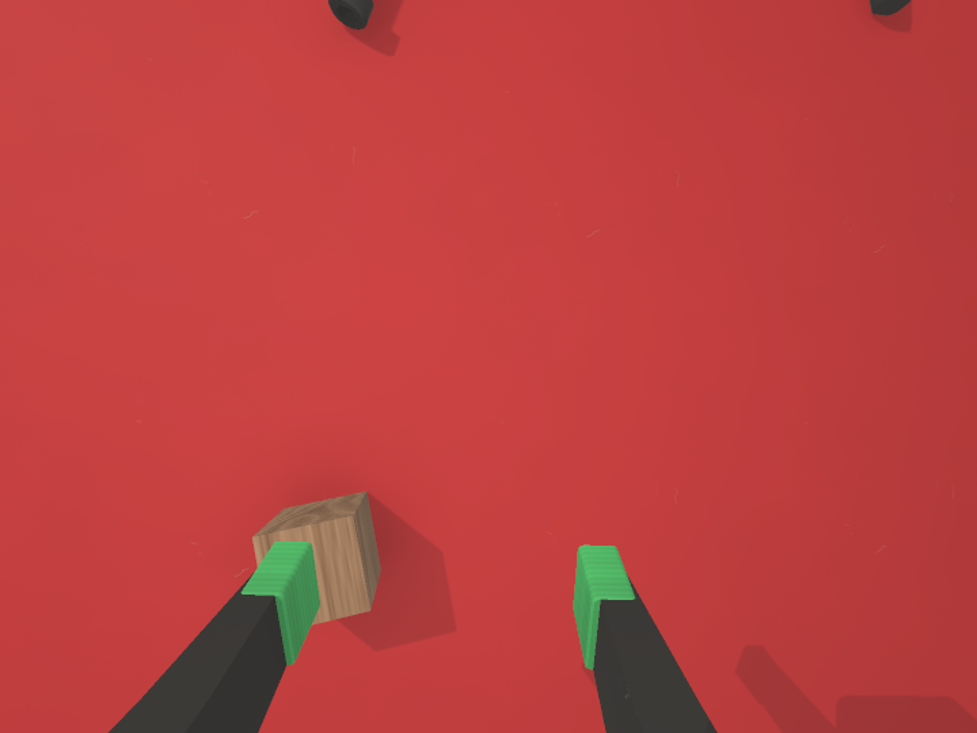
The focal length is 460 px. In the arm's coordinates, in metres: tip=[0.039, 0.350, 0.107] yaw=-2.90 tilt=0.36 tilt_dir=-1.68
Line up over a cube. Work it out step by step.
Cube: at (334, 550)
Where the gripper would land: (438, 470)
Error right in the image ≈ -0.041 m
Error up in the image ≈ -0.024 m
Image right, in the arm's axes = (cos(yaw), sin(yaw)) = (cos(-2.90), sin(-2.90)) = (-0.971, -0.239)
Image up, in the arm's axes = (-sin(yaw), cos(yaw)) = (0.239, -0.971)
Move = error right × image right + error up × image up = -0.041 × (-0.971, -0.239) + (-0.024) × (0.239, -0.971) = (0.034, 0.033) m
Target = tip + move = (0.039, 0.350) + (0.034, 0.033) = (0.073, 0.383) m
Distance to move = √(0.034² + 0.033²) = 0.047 m
Lined up to begin with (within 0.02 m)? 0.047 ≥ 0.02, so no
